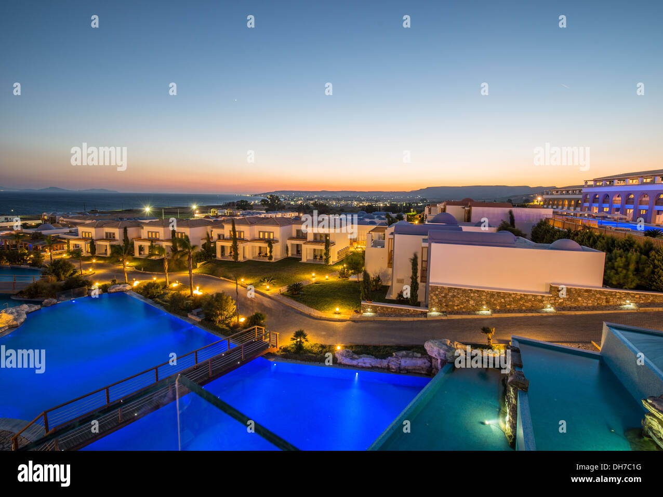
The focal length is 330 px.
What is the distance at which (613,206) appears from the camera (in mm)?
43528

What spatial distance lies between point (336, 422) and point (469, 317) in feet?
25.8

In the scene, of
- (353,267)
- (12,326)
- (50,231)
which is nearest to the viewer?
(12,326)

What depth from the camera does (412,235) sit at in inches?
717

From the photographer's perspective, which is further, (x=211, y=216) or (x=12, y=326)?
(x=211, y=216)

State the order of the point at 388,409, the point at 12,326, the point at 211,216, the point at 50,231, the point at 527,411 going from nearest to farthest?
the point at 527,411
the point at 388,409
the point at 12,326
the point at 50,231
the point at 211,216

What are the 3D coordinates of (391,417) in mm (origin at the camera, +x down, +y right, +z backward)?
(5008, 1776, -9809)

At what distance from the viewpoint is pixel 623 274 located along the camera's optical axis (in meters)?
13.6

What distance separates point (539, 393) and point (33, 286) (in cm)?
2596

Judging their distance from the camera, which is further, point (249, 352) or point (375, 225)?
point (375, 225)

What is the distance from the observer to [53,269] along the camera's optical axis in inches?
896

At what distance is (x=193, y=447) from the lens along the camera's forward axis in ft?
19.9

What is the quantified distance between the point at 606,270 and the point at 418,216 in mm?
30543

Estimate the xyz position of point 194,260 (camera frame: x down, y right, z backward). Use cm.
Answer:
(102, -1164, -2799)

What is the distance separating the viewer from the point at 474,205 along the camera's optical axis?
31.3 meters

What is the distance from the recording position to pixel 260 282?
22.4 m

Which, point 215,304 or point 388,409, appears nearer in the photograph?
point 388,409

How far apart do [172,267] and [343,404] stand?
20909 millimetres

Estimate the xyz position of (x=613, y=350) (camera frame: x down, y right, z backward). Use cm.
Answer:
(254, 705, -830)

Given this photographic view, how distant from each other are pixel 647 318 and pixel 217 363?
15.8 metres

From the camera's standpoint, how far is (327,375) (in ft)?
38.6

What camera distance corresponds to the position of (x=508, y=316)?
14.0 meters

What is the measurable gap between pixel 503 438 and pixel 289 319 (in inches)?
435
